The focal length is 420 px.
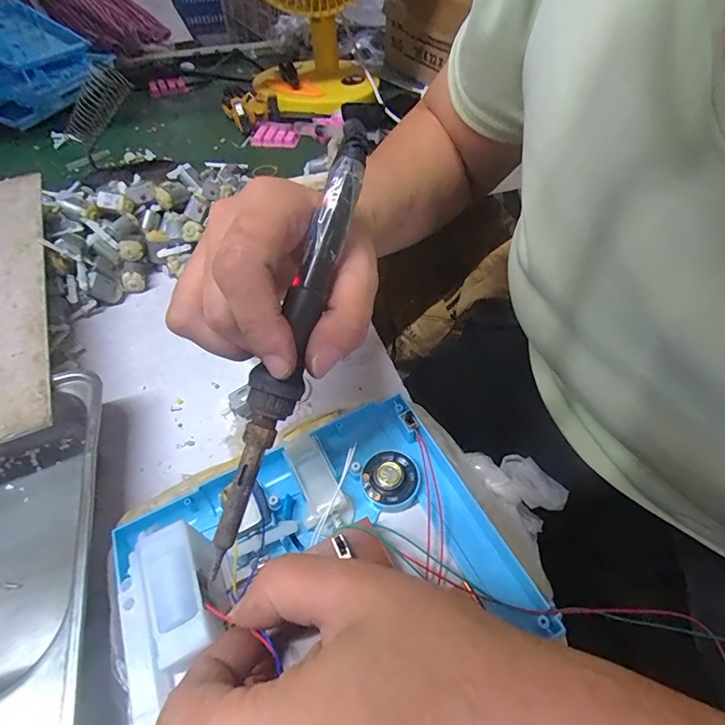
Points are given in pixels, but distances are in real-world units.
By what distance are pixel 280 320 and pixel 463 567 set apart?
0.462 feet

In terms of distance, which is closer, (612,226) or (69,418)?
(612,226)

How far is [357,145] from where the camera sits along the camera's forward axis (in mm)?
184

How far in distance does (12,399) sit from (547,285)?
315 mm

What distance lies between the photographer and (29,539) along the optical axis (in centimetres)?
24.2

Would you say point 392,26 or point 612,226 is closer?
point 612,226

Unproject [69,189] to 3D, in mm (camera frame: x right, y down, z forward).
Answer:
(-328, -193, 470)

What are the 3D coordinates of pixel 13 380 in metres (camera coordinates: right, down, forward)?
(-0.214, 0.011, 0.259)

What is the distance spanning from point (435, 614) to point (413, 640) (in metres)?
0.01

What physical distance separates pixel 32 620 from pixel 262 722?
18.5 cm

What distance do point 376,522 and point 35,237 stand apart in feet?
1.15

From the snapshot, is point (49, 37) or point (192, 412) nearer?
point (192, 412)

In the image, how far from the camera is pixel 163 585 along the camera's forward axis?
0.536 feet

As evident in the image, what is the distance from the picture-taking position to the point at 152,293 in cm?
37.7

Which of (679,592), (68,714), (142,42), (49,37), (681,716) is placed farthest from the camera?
(142,42)

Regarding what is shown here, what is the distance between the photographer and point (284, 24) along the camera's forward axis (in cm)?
79.6

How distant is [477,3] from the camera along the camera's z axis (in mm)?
247

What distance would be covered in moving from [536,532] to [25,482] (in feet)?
1.01

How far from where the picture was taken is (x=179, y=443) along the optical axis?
28.1cm

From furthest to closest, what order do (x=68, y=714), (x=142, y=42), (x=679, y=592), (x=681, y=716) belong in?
(x=142, y=42) > (x=679, y=592) > (x=68, y=714) > (x=681, y=716)

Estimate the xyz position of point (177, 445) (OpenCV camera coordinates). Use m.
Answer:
(-0.123, 0.055, 0.280)

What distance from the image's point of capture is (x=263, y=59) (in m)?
0.79

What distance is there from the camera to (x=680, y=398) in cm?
18.1
